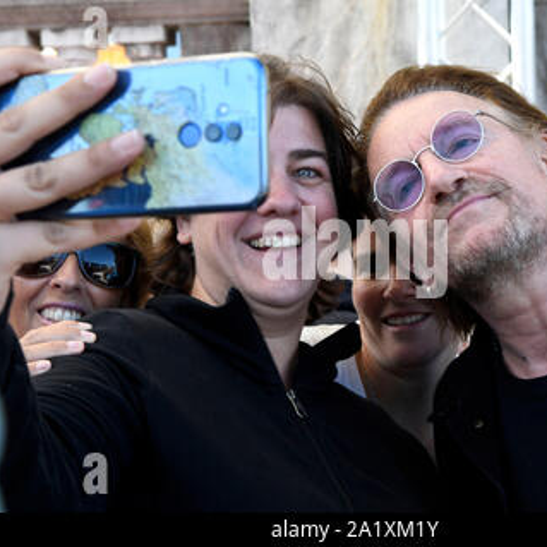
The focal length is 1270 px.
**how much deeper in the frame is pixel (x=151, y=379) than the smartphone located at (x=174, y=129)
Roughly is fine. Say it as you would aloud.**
Eighteen centimetres.

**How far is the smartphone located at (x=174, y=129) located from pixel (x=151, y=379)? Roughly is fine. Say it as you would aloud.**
Twenty-four centimetres.

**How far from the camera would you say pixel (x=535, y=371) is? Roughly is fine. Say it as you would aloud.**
One hundred five centimetres.

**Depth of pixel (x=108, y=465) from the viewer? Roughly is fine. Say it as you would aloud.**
Eighty-four centimetres.

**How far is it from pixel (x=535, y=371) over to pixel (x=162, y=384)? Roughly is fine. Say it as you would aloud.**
Thirty-two centimetres.

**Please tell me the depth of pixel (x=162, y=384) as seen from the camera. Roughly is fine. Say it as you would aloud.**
Ninety-one centimetres.

